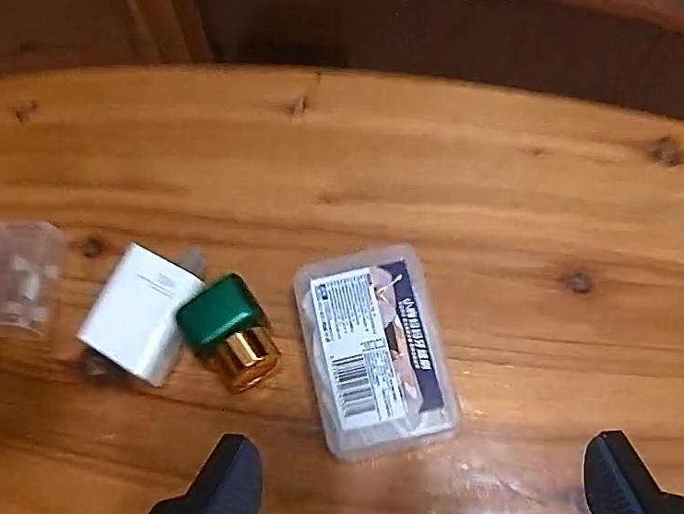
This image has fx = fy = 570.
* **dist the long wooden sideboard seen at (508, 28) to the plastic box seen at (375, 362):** 80.7 centimetres
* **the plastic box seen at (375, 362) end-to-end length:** 8.5 centimetres
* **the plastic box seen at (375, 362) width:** 5.6 centimetres
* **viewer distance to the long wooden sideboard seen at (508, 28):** 87.0 centimetres
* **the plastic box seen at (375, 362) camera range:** 23.3 centimetres
